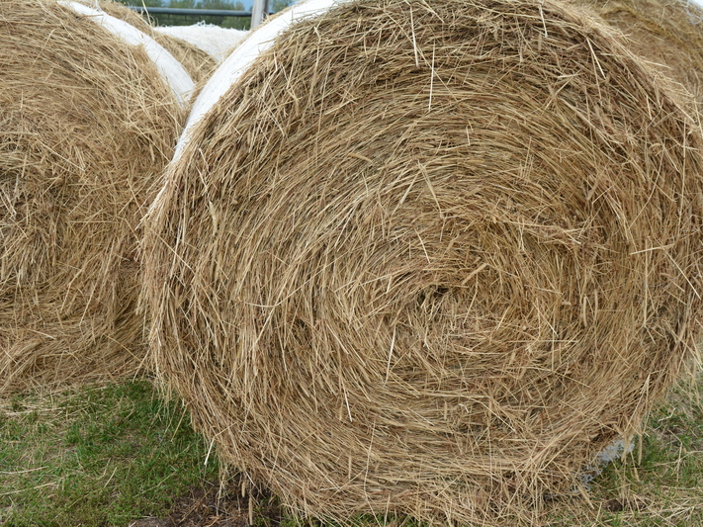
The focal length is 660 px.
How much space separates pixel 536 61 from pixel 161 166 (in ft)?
5.92

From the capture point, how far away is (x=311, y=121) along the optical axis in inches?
83.0

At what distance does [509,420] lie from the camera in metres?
2.43

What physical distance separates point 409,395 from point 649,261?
956mm

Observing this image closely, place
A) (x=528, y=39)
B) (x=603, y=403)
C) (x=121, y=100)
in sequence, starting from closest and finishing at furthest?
(x=528, y=39) < (x=603, y=403) < (x=121, y=100)

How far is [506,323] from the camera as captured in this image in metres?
2.36

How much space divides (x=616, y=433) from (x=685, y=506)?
33 cm

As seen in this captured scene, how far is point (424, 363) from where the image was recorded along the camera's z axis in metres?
2.35

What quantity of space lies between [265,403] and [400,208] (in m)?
0.83

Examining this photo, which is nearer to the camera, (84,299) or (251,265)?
(251,265)

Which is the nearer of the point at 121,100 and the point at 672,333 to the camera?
the point at 672,333

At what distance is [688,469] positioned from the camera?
8.53 feet

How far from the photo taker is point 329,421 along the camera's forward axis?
237 cm

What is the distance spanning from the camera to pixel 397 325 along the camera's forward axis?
2.35m

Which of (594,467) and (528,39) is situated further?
(594,467)

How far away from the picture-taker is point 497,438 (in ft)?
8.02

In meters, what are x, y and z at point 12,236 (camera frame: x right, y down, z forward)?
(-1.56, -0.12, 3.00)

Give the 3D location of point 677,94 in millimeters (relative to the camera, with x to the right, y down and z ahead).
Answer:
(1114, -578, 2273)

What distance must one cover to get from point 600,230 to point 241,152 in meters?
1.25

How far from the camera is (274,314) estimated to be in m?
2.25

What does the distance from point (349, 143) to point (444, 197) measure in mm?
371

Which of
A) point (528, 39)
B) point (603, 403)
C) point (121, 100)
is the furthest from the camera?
point (121, 100)

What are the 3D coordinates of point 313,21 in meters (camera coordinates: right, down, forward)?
(-0.12, -0.75, 2.04)
